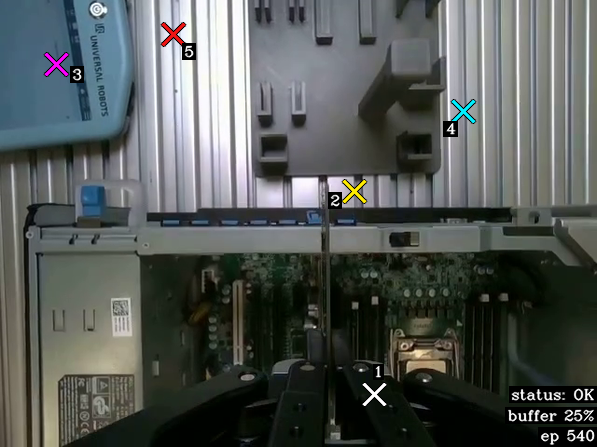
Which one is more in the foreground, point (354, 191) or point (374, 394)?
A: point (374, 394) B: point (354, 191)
A: point (374, 394)
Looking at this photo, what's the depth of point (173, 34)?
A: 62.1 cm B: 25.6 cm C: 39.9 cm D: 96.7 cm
C: 39.9 cm
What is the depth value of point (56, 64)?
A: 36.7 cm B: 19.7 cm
A: 36.7 cm
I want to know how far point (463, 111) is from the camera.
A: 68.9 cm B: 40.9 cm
B: 40.9 cm
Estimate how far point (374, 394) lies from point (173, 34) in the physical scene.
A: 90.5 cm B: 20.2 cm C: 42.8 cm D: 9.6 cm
C: 42.8 cm
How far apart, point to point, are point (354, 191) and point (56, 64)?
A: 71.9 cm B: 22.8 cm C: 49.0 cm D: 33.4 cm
D: 33.4 cm
